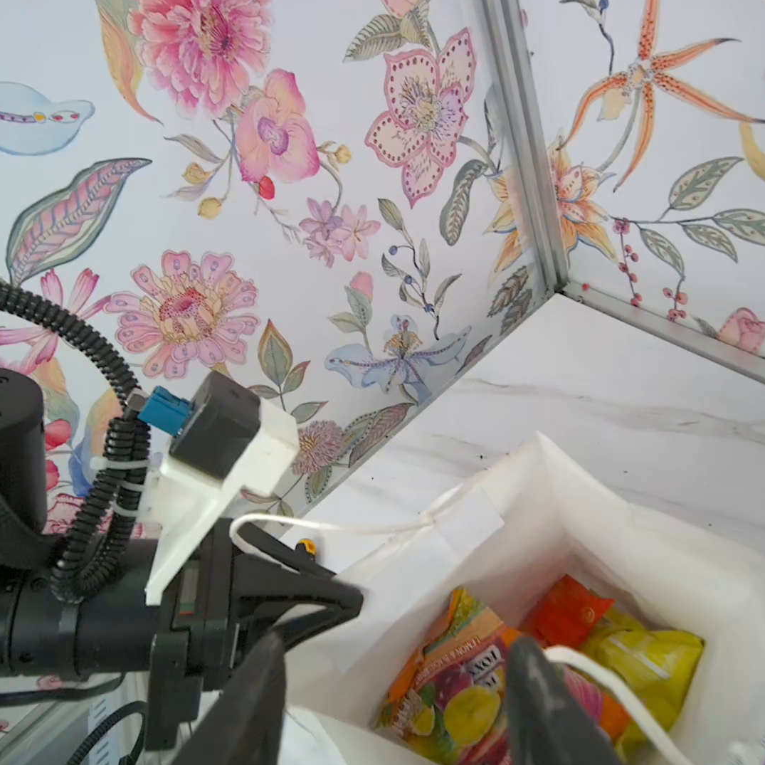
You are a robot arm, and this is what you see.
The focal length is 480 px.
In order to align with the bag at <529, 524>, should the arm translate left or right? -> For the bag at <529, 524>, it's right.
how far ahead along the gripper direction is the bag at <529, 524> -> Still 19.2 cm.
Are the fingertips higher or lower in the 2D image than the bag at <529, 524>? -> The fingertips are lower in the 2D image.
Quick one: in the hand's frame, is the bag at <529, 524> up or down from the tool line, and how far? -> Go 13.7 cm down.
